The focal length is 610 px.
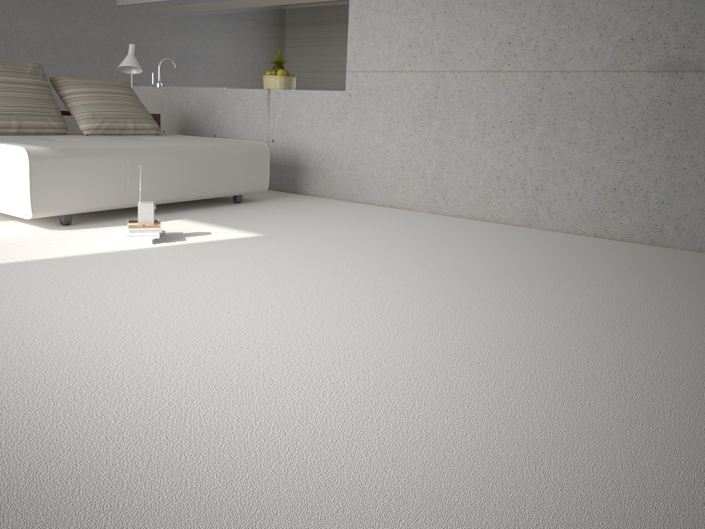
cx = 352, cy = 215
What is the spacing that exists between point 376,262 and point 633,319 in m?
1.34

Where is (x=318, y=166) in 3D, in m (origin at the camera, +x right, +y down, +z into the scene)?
(-0.33, -0.48, 5.86)

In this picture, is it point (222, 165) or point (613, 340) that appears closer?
point (613, 340)

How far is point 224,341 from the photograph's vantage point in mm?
2134

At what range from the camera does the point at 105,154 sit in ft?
13.4

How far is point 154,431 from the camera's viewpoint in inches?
60.1

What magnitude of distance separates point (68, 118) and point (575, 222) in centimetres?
651

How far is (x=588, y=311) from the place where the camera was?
267 cm

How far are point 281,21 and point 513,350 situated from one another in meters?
9.88

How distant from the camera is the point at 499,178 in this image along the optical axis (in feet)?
15.9

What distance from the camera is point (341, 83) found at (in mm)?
10548

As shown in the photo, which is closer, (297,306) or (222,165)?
(297,306)

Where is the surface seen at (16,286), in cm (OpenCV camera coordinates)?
(-147, 31, 266)

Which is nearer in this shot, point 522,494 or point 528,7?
point 522,494

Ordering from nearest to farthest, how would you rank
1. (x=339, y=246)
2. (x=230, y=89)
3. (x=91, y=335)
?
1. (x=91, y=335)
2. (x=339, y=246)
3. (x=230, y=89)

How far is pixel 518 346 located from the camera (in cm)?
222

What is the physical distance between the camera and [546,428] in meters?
1.63

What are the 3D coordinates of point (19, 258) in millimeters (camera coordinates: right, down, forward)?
(-1706, 219, 3118)

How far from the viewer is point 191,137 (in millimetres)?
5747

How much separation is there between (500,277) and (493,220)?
1.79 metres

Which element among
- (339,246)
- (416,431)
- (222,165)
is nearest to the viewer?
(416,431)

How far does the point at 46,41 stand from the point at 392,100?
4899 millimetres

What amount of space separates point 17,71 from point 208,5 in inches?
104
